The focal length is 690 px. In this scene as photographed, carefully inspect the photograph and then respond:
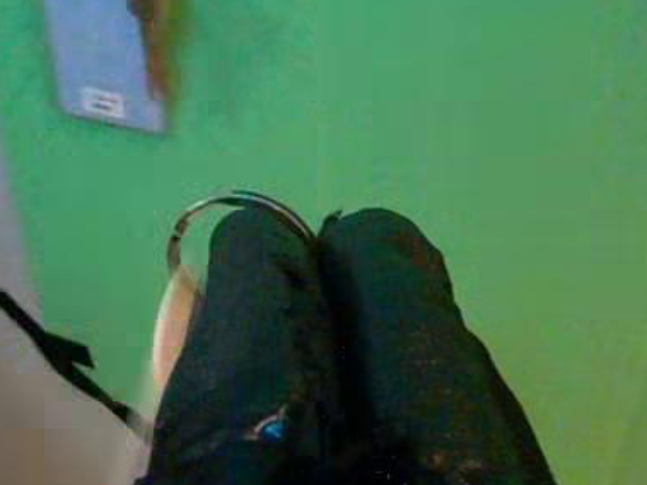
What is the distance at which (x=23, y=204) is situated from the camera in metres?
0.361

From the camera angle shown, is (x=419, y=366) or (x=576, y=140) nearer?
(x=419, y=366)

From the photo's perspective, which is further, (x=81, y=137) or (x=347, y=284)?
(x=81, y=137)

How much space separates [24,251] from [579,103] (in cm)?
29.8

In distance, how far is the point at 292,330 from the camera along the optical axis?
67mm

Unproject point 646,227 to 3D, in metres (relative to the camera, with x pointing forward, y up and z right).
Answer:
(0.242, 0.005, 0.107)

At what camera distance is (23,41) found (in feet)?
0.987

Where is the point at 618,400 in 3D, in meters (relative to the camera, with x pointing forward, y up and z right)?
(0.280, -0.059, 0.111)

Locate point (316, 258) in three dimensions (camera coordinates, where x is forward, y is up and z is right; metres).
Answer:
(0.092, -0.002, -0.001)

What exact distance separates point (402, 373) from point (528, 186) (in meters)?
0.196

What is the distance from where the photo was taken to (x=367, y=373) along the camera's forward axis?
0.223 ft

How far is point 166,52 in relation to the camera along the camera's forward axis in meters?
0.272

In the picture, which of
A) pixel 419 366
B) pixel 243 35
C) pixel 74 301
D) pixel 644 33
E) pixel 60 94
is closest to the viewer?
pixel 419 366

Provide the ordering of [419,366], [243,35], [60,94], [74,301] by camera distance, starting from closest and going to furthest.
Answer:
[419,366], [243,35], [60,94], [74,301]

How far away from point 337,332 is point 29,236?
0.338 meters

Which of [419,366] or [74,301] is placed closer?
[419,366]

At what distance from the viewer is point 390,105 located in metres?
0.252

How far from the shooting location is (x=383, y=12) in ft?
0.771

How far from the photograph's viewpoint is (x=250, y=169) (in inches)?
11.32

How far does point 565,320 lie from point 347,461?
0.736 ft

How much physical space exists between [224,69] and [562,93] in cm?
12.4

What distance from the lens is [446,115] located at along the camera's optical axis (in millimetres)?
246
